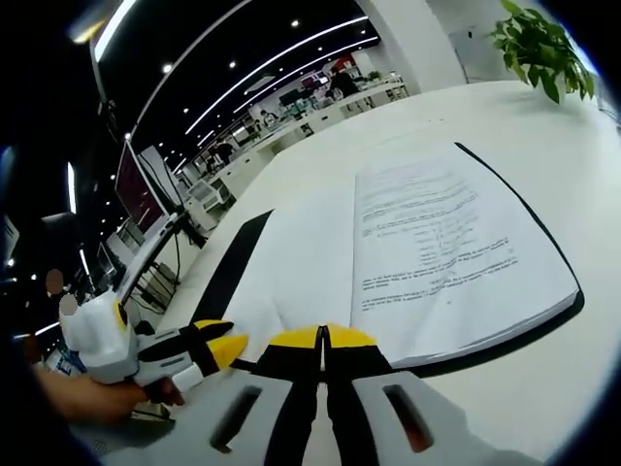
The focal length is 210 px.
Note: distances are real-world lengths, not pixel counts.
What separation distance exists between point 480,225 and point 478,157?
159mm

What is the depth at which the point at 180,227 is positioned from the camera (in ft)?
1.674

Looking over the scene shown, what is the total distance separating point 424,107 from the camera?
526mm

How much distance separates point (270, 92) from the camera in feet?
16.587

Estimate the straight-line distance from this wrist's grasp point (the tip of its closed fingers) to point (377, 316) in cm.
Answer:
4.2

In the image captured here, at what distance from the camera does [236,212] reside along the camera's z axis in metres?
0.605

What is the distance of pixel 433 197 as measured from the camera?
0.199 metres

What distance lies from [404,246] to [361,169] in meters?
0.236

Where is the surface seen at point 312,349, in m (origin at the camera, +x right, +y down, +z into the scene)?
(-0.003, 0.048, 0.079)

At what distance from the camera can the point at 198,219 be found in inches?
122.49

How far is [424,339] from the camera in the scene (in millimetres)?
107

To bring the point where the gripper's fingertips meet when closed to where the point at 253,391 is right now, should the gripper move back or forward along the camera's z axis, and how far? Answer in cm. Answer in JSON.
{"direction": "back", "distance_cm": 7.5}

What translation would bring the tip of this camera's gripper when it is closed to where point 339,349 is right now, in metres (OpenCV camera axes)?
(0.005, -0.013, -0.044)

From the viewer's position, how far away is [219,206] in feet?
9.733

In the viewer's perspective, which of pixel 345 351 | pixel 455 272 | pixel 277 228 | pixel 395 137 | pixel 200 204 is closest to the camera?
pixel 345 351

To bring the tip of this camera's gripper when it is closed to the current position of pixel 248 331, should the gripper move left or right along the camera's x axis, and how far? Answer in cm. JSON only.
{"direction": "left", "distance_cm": 8.1}

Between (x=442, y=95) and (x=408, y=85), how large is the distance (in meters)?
2.238

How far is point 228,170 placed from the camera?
263.7cm

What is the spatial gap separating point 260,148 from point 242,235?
2371 millimetres

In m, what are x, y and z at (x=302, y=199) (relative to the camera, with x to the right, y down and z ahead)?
(-0.031, -0.073, 0.383)

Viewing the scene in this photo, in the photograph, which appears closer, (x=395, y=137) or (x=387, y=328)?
(x=387, y=328)

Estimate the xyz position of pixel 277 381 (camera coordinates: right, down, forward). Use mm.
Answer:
(-14, 48, 56)

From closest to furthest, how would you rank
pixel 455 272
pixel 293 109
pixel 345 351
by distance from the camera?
pixel 345 351 → pixel 455 272 → pixel 293 109

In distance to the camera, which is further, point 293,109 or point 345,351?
point 293,109

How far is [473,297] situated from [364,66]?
23.104 ft

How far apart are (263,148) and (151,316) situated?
241.4 cm

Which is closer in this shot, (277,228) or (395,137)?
(277,228)
